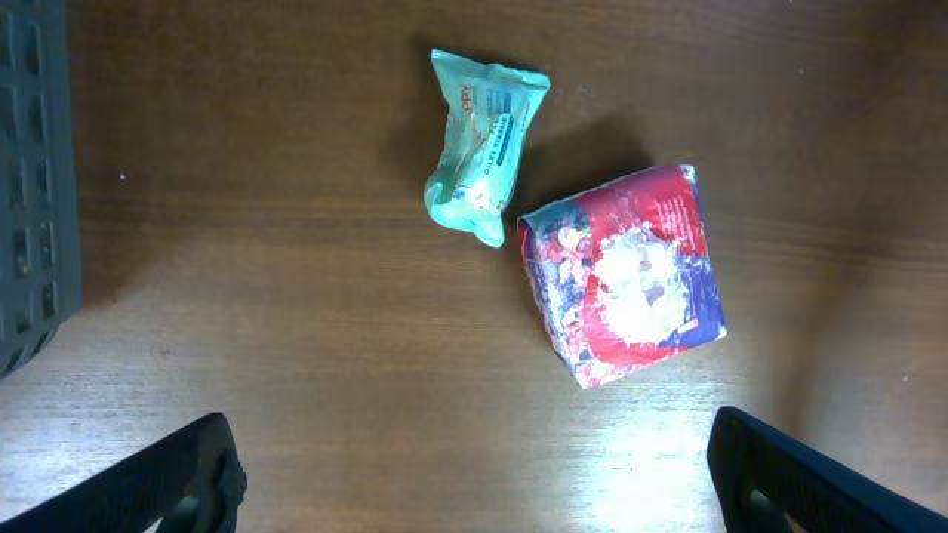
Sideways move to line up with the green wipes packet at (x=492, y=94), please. right 1.1 centimetres
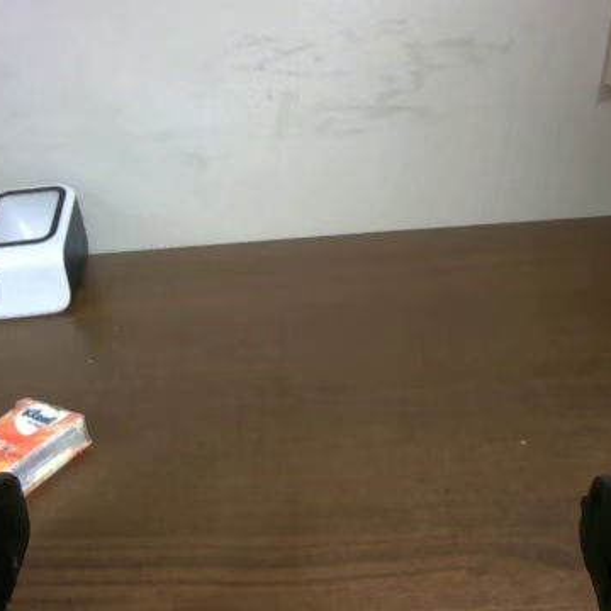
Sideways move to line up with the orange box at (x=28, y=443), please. left 16.1 centimetres
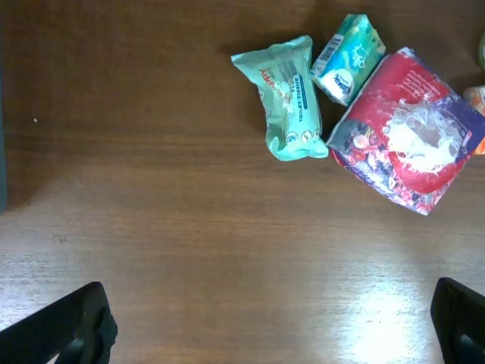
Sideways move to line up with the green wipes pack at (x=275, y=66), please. right 0.3 centimetres
